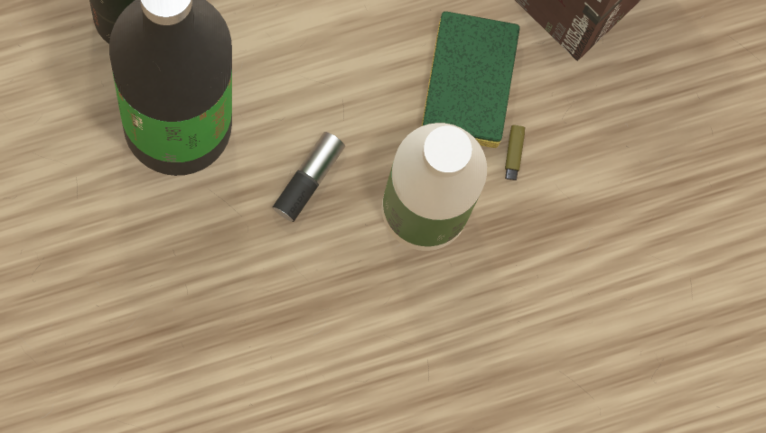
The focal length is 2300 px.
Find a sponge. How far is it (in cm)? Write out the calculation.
Position in the image: (471, 75)
Opposite edges: (431, 73), (509, 86)
Apparent size = √((509 − 431)² + (86 − 73)²) = 79 px
Actual size ≈ 5.5 cm
Depth = focal length × actual size / apparent size = 2300 × 5.5 / 79 = 160.1 cm
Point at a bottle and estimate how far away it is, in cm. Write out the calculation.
Position in the image: (173, 83)
Opposite edges: (116, 87), (231, 87)
Apparent size = 231 − 116 = 115 px
Actual size ≈ 7.5 cm
Depth = focal length × actual size / apparent size = 2300 × 7.5 / 115 = 150.0 cm
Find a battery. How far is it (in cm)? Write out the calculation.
Position in the image: (308, 176)
Opposite edges: (281, 216), (335, 137)
Apparent size = √((335 − 281)² + (216 − 137)²) = 96 px
Actual size ≈ 6.7 cm
Depth = focal length × actual size / apparent size = 2300 × 6.7 / 96 = 160.5 cm
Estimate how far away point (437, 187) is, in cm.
146.2
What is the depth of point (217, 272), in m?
1.588
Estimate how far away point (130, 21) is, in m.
1.398
